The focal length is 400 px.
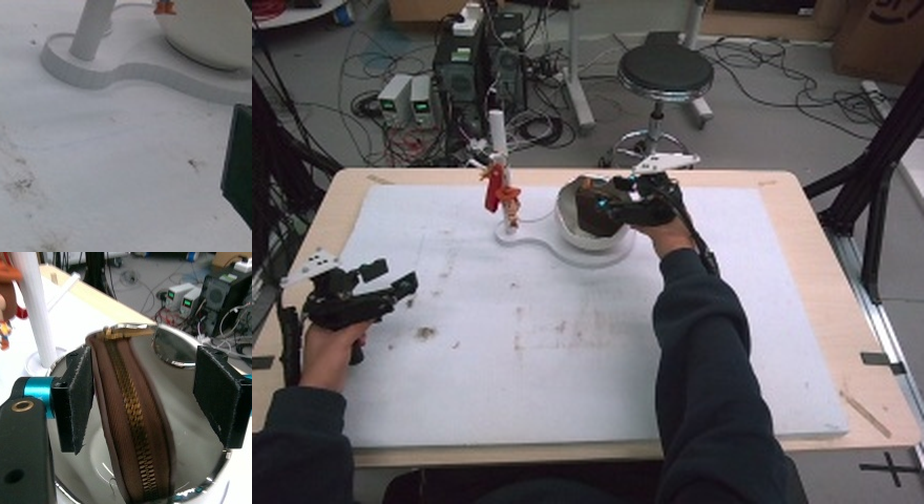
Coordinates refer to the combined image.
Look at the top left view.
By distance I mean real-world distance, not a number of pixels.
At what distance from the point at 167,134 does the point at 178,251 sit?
10.1 cm

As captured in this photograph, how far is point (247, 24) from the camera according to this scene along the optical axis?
1.067 feet

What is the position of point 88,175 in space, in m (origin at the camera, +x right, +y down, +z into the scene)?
(-0.021, 0.027, 0.222)

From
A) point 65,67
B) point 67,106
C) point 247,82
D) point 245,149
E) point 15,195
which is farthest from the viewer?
point 247,82

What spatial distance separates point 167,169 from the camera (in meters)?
0.26

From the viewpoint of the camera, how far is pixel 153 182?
0.790 ft

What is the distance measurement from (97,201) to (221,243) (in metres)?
0.07

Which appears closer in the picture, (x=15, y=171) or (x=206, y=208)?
(x=15, y=171)

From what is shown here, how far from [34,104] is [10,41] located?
0.08 m

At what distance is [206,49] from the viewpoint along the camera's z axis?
35.1 centimetres

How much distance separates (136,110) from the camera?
0.30m

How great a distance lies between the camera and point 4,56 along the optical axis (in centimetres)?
28.8

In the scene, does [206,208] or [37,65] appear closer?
[206,208]

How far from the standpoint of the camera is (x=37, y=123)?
24.0 cm

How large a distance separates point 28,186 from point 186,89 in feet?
0.63

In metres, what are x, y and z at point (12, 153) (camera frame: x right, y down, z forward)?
(-0.061, 0.015, 0.211)

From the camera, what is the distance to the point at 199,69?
367 millimetres
